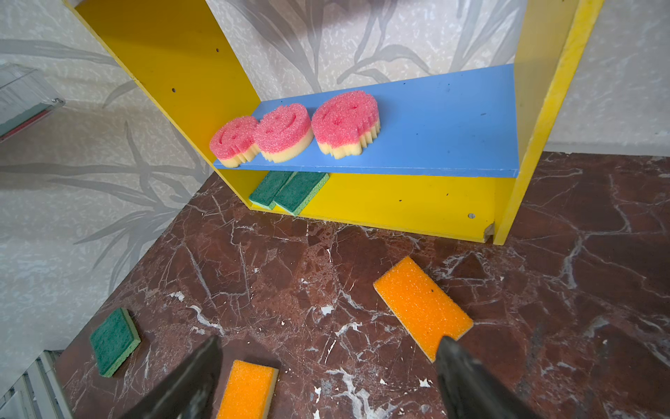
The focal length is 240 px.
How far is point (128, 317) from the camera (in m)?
0.508
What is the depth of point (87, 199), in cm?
57.3
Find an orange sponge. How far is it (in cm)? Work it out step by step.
Pixel: (423, 308)
Endpoints: (402, 324), (441, 289)
Size in pixels = √((441 - 402)² + (324 - 289)²) = 52 px
True size ≈ 6.9 cm
Depth = focal length × true size / size in pixels = 240 × 6.9 / 52 = 31.8 cm
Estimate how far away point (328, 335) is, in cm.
35.7
